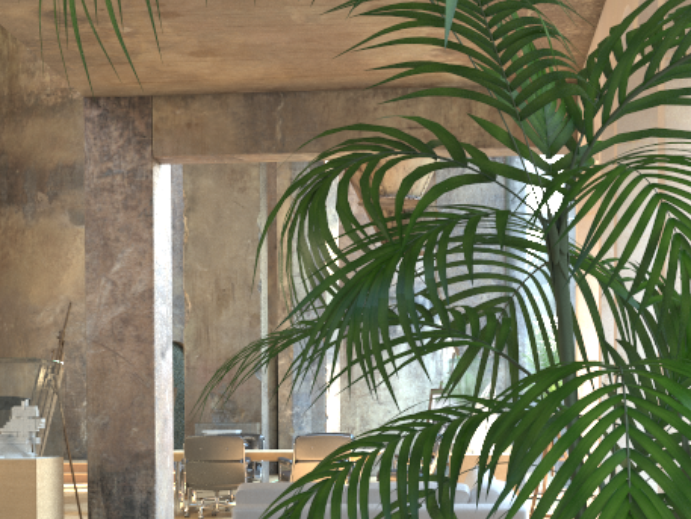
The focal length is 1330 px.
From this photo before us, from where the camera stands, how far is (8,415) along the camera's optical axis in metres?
42.6

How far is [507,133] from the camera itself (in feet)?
6.28

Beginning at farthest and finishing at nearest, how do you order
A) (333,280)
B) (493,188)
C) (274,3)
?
1. (493,188)
2. (274,3)
3. (333,280)

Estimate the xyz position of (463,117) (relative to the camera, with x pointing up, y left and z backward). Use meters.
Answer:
(1.18, -1.00, -11.62)

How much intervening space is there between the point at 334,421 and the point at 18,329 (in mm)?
7263

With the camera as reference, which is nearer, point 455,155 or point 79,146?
point 455,155

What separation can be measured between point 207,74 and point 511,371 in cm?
899

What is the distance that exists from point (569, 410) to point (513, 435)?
0.22 ft

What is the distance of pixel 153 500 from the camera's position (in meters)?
11.5

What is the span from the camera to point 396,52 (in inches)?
417

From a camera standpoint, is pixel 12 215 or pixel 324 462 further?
pixel 12 215

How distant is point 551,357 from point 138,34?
8.09 meters

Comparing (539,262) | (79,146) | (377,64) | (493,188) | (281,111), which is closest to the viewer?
(377,64)

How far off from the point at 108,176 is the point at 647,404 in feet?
35.0

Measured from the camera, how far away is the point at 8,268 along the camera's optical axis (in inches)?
1030

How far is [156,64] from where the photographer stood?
35.7ft

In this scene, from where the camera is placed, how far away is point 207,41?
1027 cm

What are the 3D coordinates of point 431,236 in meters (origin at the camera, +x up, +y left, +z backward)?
(0.03, -0.12, -1.84)

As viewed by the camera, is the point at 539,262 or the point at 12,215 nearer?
the point at 12,215

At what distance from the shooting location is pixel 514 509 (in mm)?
1387

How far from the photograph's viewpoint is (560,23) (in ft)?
32.5

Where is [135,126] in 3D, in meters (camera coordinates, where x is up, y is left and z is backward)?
(1.13, 1.83, -11.86)

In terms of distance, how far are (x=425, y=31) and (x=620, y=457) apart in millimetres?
8828
